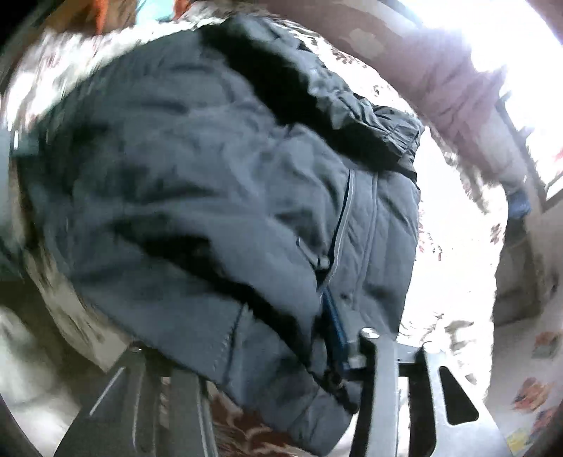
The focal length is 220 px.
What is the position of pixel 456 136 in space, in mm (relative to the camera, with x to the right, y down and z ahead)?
(947, -549, 805)

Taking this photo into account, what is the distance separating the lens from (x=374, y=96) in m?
0.622

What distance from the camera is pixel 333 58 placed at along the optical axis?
2.112ft

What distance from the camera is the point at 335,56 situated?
0.652 meters

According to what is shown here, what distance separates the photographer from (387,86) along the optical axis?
708mm

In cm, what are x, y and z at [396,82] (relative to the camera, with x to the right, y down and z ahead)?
(60.4, -83.3, 82.4)

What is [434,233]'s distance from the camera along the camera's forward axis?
0.319 m

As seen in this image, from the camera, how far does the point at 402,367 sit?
0.069 meters

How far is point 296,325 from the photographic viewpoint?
3.89 inches

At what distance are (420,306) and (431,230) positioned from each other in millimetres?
152

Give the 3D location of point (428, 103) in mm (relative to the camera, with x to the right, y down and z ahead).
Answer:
(766, -706, 795)

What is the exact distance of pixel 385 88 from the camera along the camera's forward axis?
0.689 metres

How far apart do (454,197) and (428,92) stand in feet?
2.059

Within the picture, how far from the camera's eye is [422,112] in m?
0.816
